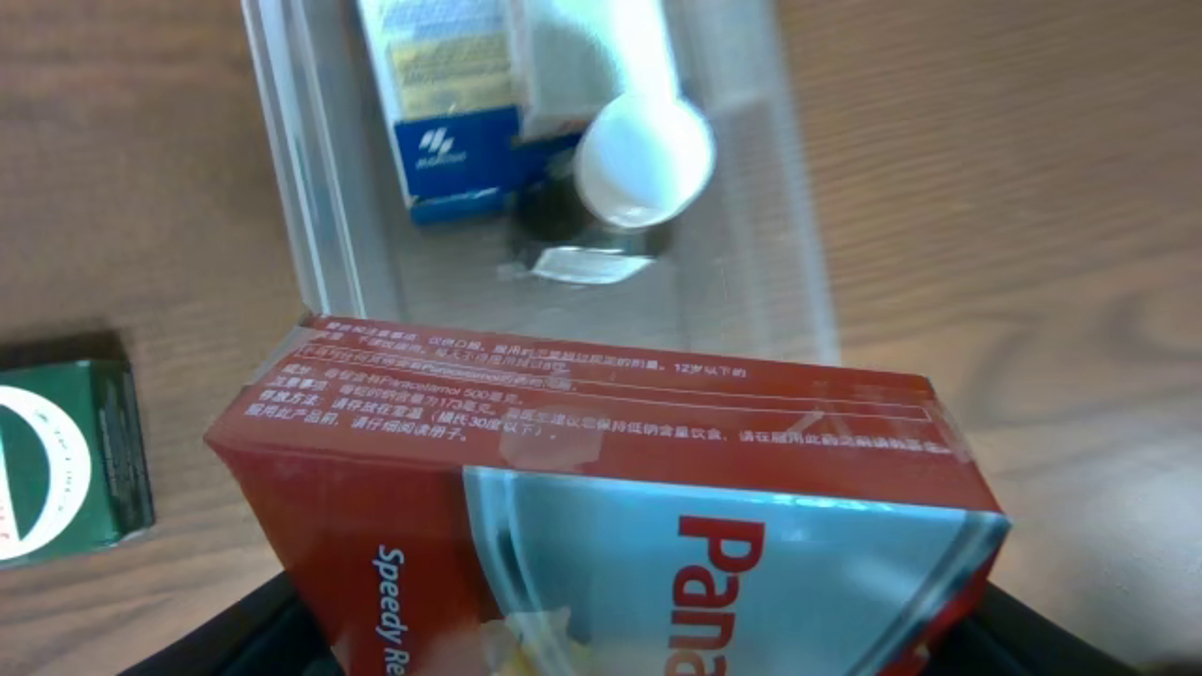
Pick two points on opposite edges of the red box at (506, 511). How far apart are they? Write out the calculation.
Physical span ≈ 7.1 cm
Edge pixels: (242, 485), (991, 560)
Span in pixels = √((991 − 242)² + (560 − 485)²) = 753 px
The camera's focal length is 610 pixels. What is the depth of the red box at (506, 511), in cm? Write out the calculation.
Depth = focal length × physical span ÷ span in pixels = 610 × 7.1 ÷ 753 = 5.8 cm
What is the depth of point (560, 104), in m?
0.198
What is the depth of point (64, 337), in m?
0.219
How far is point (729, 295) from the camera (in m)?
0.269
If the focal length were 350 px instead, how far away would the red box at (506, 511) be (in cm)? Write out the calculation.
Depth = focal length × physical span ÷ span in pixels = 350 × 7.1 ÷ 753 = 3.3 cm
